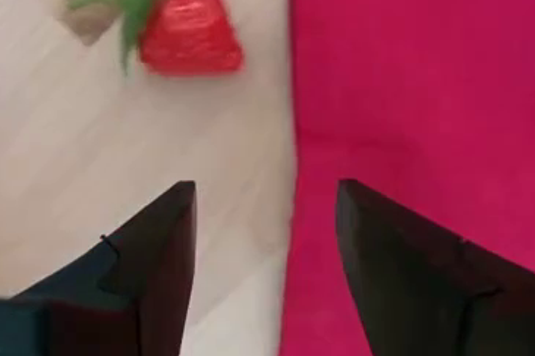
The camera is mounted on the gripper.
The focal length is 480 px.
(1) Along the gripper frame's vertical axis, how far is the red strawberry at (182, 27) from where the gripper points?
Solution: Up 1.3 inches
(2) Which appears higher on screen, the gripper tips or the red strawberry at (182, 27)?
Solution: The red strawberry at (182, 27)
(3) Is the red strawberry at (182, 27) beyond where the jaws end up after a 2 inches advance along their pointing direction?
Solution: No
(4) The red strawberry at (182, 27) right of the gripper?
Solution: No
